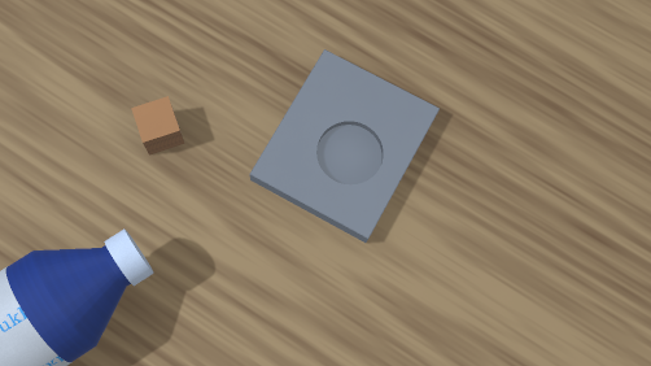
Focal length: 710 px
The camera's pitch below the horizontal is 73 deg.
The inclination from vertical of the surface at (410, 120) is 90 deg.
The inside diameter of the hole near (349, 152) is 4.1 centimeters.
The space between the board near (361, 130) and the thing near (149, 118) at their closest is 4.8 centimeters.
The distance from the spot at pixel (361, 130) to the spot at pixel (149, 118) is 13.0 centimeters.
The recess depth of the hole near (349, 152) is 0.6 centimeters.
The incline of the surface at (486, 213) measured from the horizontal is 0 deg.
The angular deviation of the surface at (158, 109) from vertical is 90 deg.
